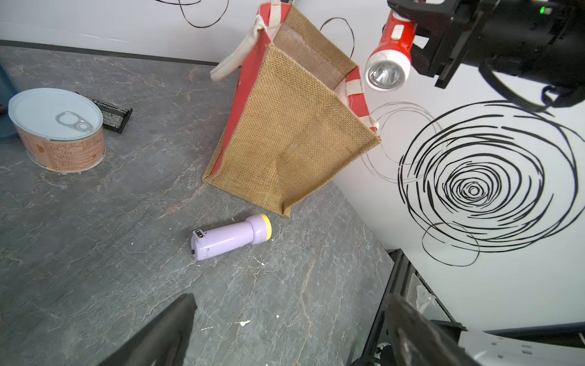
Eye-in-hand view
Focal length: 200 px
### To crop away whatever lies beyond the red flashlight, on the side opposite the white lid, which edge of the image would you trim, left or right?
Right.

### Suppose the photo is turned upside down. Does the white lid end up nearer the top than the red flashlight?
Yes.

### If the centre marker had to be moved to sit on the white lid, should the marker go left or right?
Left.

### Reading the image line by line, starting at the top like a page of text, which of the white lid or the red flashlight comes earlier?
The red flashlight.

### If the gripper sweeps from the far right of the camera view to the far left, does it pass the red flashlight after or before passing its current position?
Before.

